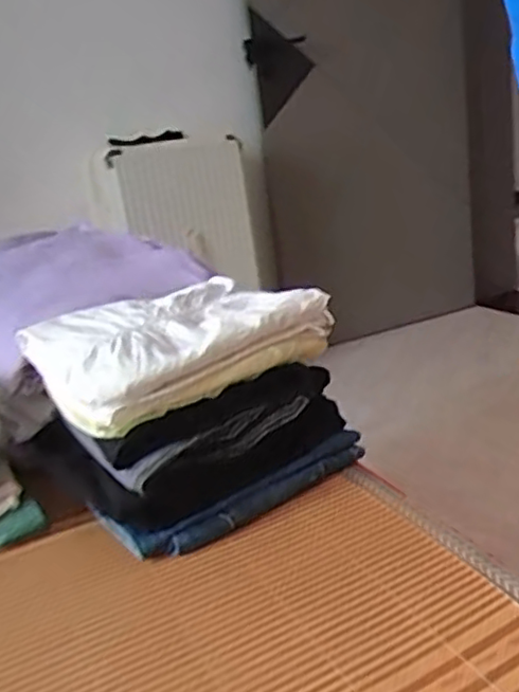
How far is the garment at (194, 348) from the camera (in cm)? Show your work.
Endpoints: (45, 388), (332, 317)
Actual span ~ 32.8 cm
Span in the image = sqrt((332 - 45)**2 + (388 - 317)**2) = 296 px
Focal length ~ 690 px
Depth = focal length * actual span / span in the image = 690 * 32.8 / 296 = 76.5 cm
